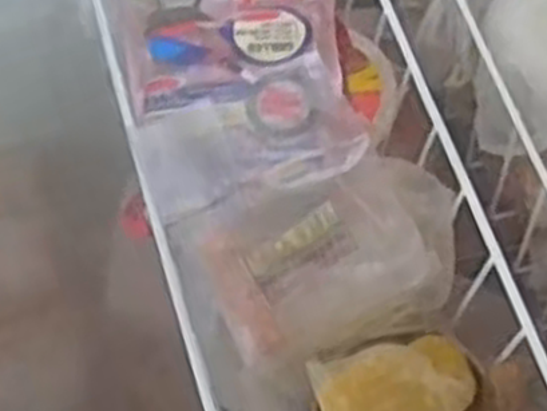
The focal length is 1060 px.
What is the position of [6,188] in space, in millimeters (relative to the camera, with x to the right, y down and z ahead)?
(-269, -18, 1053)

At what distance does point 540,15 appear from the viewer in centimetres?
74.3

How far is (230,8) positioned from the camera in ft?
2.449

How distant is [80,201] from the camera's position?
1066mm

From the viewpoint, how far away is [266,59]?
0.719 metres

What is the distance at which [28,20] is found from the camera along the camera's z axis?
95.4 centimetres

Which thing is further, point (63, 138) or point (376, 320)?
point (63, 138)

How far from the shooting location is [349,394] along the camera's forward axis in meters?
0.646

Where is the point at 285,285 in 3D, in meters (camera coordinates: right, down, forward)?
(0.007, 0.050, 0.664)

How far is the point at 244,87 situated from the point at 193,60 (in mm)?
41

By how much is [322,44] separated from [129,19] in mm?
140

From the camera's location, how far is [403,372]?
0.665 m

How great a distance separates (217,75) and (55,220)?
41.1 centimetres

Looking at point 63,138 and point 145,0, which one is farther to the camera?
point 63,138

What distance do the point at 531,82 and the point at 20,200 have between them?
54.4 cm

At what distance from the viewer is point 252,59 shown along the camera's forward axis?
2.359 feet

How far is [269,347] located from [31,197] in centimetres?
47.8

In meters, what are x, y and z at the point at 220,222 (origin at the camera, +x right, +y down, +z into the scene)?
(-0.034, 0.011, 0.672)

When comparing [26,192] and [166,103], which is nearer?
[166,103]

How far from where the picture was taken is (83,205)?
1.067m

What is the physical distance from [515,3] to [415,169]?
0.449 ft
